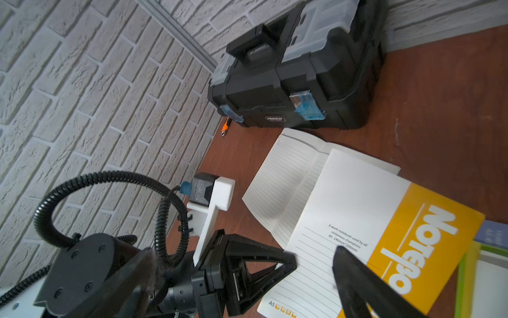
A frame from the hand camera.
The yellow-and-white notebook at pixel (404, 229) is at a depth of 17.4 cm.
The black toolbox at pixel (297, 74) is at a depth of 29.8 cm.
The lined page at pixel (290, 158) is at a depth of 43.4 cm.
The length of the lined page at pixel (290, 158) is about 20.5 cm.
